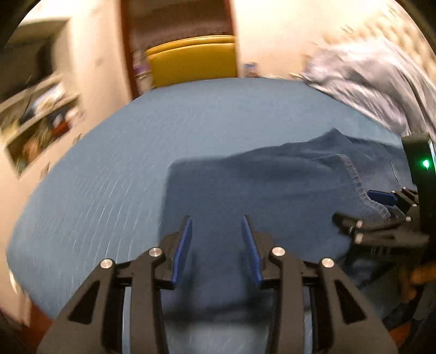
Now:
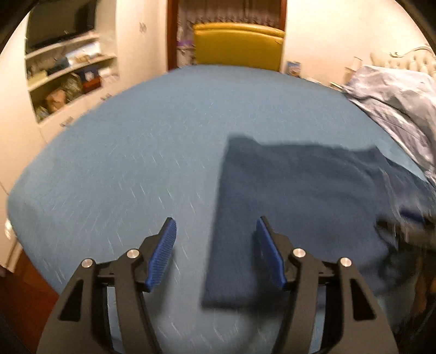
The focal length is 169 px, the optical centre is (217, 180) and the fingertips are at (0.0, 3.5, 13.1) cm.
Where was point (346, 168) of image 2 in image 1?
[299, 166]
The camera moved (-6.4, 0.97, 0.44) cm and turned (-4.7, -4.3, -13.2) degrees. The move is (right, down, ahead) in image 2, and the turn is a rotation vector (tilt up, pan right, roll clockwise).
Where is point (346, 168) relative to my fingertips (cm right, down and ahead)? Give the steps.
In image 1: (299, 166)
Lens distortion: too large to triangulate
Depth by eye ≈ 22.3 cm
Right of the camera ≈ 21.8 cm
Down from the camera ≈ -2.0 cm
From the fingertips = (right, down, depth) - fingertips = (21.8, -2.0, 22.3) - (0.0, 3.5, 13.1) = (21.8, -5.5, 9.2) cm
Would the fingertips close on that exact spot? no
